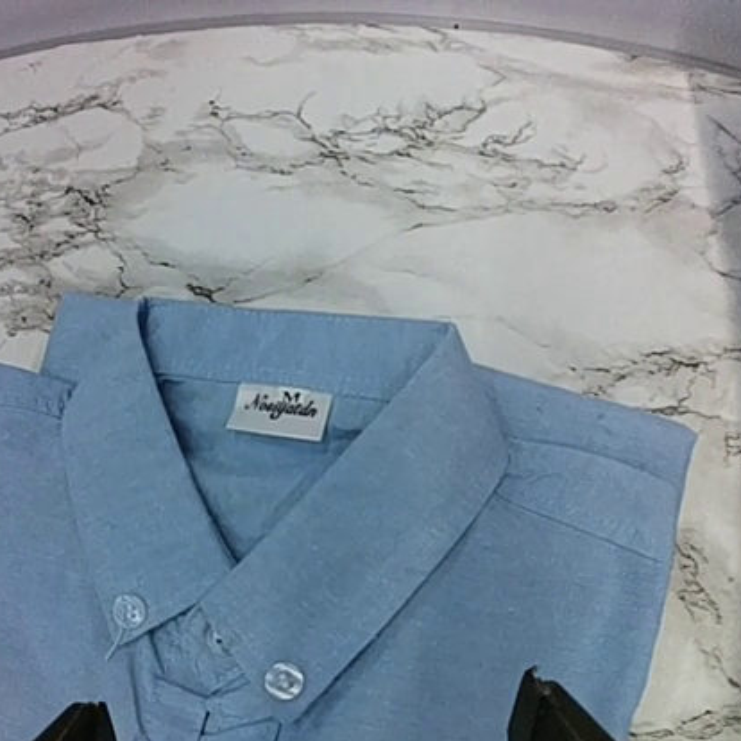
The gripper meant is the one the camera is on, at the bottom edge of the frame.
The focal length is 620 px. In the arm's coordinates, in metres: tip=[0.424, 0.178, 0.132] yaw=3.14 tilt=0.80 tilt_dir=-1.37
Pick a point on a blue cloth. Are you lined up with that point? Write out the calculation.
Blue cloth: at (317, 618)
Going straight down, the gripper lands at: (356, 687)
Gap right in the picture: about -0.011 m
Gap up in the picture: about 0.022 m
Picture right, in the arm's axes = (cos(yaw), sin(yaw)) = (cos(3.14), sin(3.14)) = (-1.000, 0.002)
Picture up, in the arm's axes = (-sin(yaw), cos(yaw)) = (-0.002, -1.000)
Move = gap right * picture right + gap up * picture up = -0.011 * (-1.000, 0.002) + 0.022 * (-0.002, -1.000) = (0.011, -0.022) m
Target = tip + move = (0.424, 0.178) + (0.011, -0.022) = (0.435, 0.156) m
Length of the move = sqrt(0.011^2 + (-0.022)^2) = 0.025 m
Lined up (within 0.02 m)? 0.025 >= 0.02, so no
